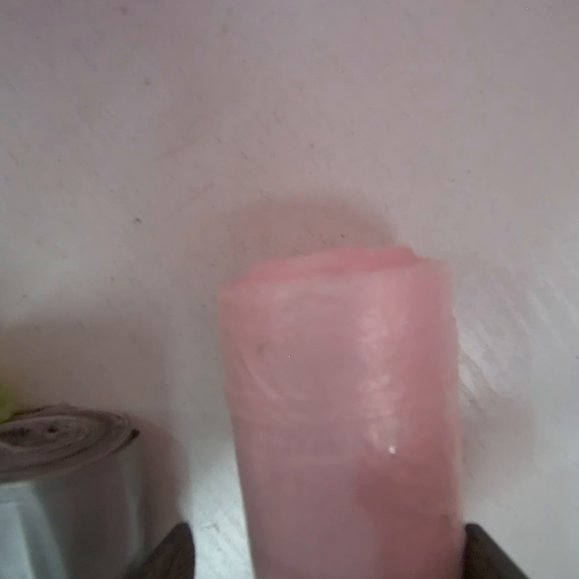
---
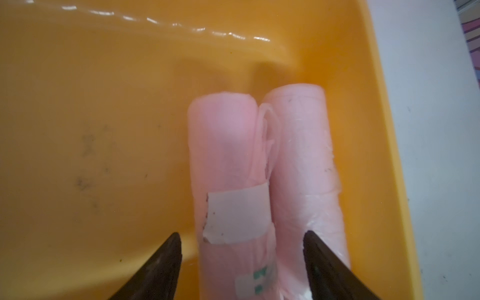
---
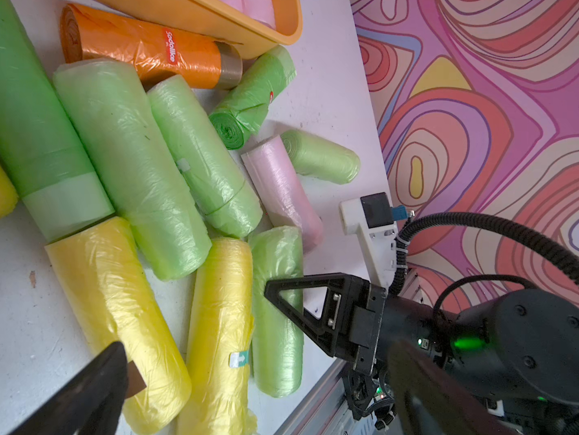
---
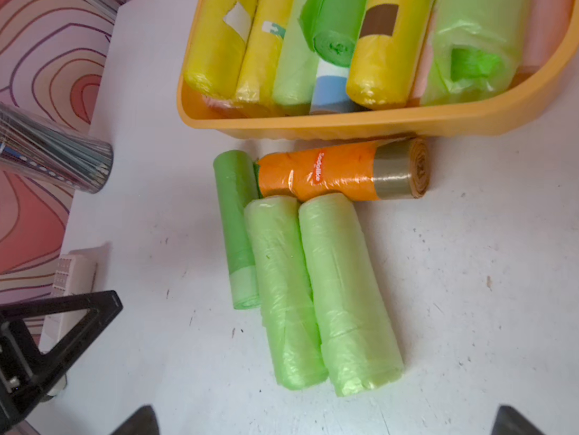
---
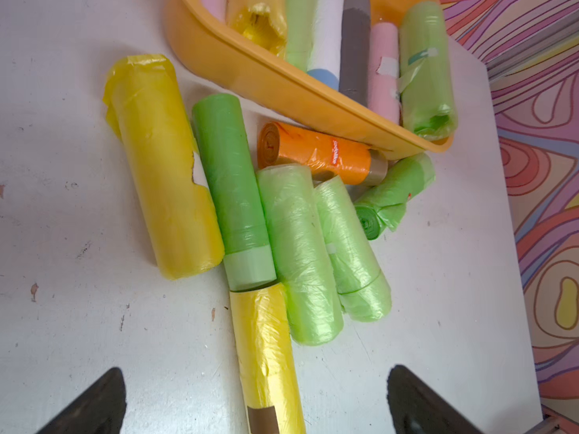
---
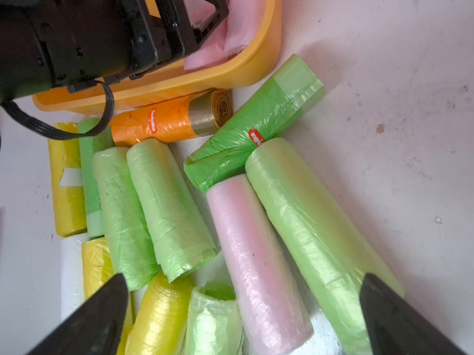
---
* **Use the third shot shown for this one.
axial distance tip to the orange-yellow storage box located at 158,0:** 19.0 centimetres
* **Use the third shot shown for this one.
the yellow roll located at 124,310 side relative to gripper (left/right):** left
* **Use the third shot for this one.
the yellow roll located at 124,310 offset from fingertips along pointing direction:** 5.9 centimetres
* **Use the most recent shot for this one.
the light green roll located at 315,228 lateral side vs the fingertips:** right
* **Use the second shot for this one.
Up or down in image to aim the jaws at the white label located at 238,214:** up
